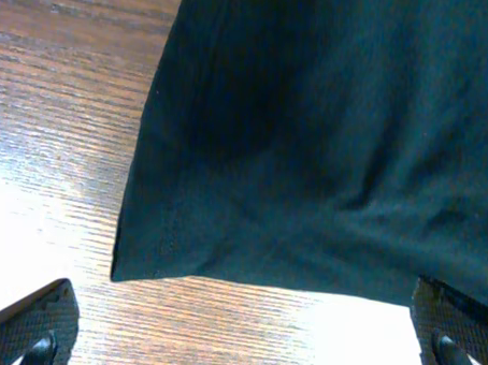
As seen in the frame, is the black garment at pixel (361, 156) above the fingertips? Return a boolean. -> true
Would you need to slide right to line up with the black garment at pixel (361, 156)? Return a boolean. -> true
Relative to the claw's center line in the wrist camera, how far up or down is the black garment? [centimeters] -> up by 2.7 centimeters
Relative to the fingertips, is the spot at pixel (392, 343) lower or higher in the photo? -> lower
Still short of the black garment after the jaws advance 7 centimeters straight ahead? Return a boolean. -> false
